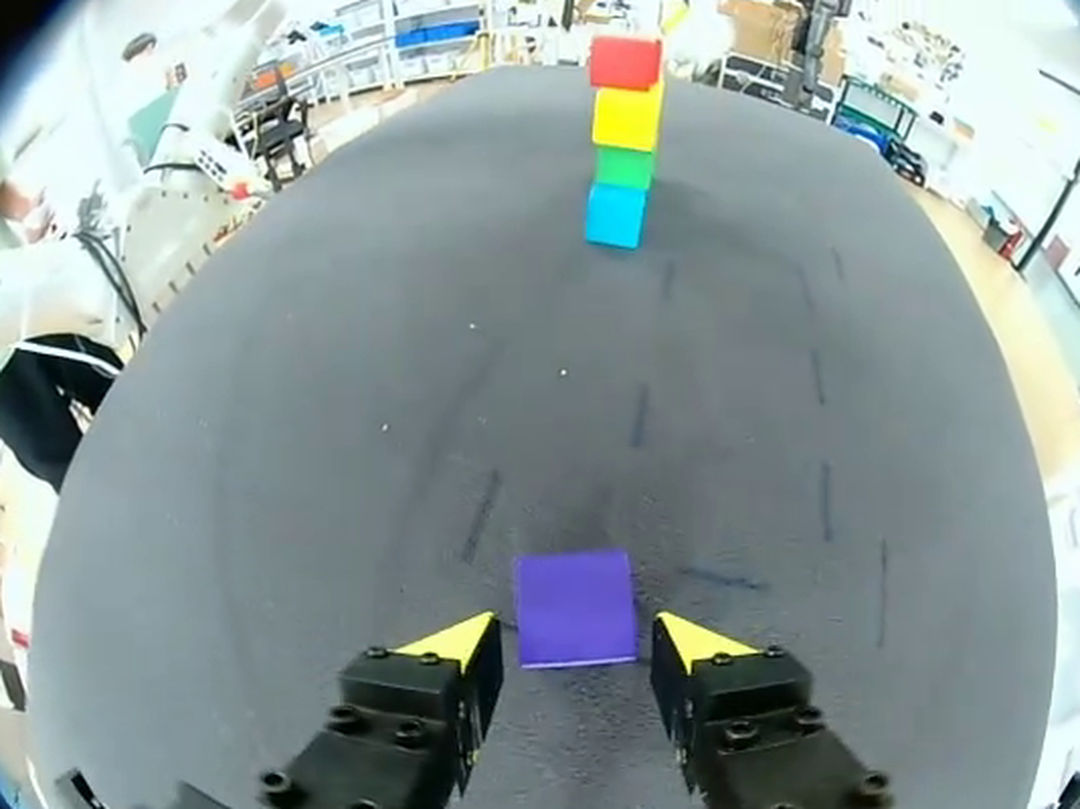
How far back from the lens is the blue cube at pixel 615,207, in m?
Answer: 0.202 metres
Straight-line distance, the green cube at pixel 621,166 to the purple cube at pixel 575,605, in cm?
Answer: 20.9 centimetres
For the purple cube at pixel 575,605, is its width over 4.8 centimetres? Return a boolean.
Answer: false
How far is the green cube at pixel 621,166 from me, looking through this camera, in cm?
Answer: 18.3 centimetres
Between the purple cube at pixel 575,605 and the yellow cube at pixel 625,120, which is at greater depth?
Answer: the yellow cube
